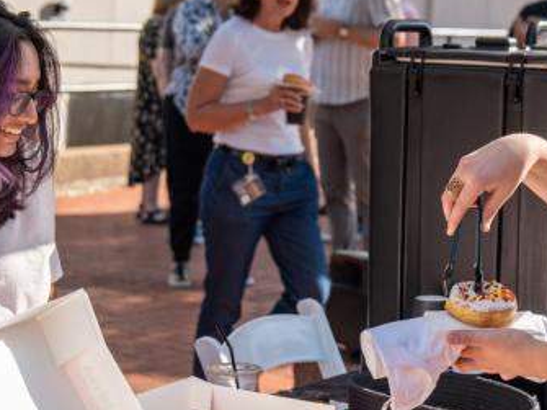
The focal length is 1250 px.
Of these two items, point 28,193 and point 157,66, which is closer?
point 28,193

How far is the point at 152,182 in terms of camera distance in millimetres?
9857

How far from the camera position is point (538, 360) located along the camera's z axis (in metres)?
1.65

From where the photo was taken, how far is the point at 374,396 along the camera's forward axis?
7.48 feet

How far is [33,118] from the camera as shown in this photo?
8.33ft

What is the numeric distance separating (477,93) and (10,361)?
4.05 feet

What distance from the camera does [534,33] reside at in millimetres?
2905

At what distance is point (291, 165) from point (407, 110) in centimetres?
193

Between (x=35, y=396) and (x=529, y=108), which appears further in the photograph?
(x=529, y=108)

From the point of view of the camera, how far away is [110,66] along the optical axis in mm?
11612

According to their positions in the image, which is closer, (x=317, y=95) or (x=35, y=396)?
(x=35, y=396)

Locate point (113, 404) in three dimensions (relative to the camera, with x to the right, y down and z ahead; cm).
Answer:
(-24, 30, 192)

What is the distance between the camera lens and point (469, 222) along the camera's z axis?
2631 mm

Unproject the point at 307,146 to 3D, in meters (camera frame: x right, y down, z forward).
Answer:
(0.14, -0.23, 4.97)

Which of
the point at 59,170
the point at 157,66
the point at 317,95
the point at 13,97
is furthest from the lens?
the point at 59,170

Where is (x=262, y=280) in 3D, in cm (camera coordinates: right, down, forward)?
(-7, 49, 815)

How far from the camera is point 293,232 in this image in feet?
15.1

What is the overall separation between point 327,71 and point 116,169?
482 cm

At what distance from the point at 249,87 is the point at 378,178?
6.47 ft

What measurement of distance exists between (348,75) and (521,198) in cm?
442

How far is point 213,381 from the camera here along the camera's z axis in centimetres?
279

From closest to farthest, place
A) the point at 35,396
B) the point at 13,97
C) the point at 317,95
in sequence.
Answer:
the point at 35,396 → the point at 13,97 → the point at 317,95

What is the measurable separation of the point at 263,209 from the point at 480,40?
1.79 m
